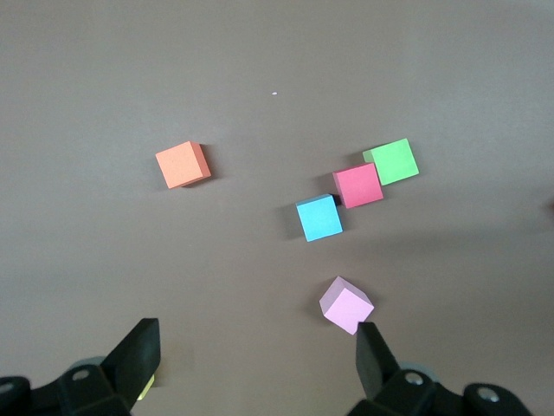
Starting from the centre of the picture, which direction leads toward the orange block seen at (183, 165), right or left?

Left.

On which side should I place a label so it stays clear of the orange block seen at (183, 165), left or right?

Right.

